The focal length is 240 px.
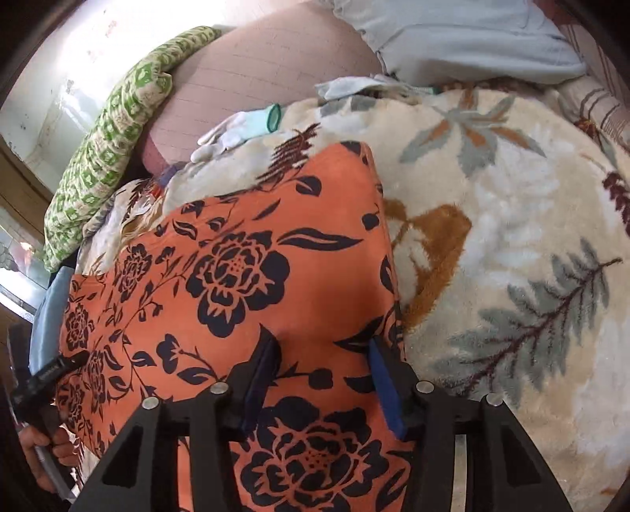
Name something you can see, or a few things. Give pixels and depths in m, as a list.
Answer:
- fleece blanket (511, 236): 0.117 m
- orange floral garment (244, 275): 0.139 m

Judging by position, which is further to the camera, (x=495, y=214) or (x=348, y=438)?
(x=495, y=214)

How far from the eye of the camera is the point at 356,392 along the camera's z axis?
9.8 cm

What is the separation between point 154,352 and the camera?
0.138 metres

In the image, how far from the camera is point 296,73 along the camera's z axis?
10.46 inches

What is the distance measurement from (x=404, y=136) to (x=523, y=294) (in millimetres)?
175

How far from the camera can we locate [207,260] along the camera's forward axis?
0.521ft

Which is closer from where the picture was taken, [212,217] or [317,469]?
[317,469]

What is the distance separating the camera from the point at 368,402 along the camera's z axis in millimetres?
96

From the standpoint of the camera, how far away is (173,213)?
0.213 meters

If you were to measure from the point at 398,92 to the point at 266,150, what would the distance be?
179 millimetres

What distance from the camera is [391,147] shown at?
0.634 feet

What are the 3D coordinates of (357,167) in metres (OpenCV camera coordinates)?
(0.026, -0.075, 0.152)

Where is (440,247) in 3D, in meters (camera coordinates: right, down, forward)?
(0.074, -0.019, 0.136)

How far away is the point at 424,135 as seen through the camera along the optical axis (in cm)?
18.3

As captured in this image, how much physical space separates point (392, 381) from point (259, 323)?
0.242 ft

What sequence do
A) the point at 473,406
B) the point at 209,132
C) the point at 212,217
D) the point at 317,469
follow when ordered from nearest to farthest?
the point at 473,406 → the point at 317,469 → the point at 212,217 → the point at 209,132

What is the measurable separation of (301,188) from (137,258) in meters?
0.207
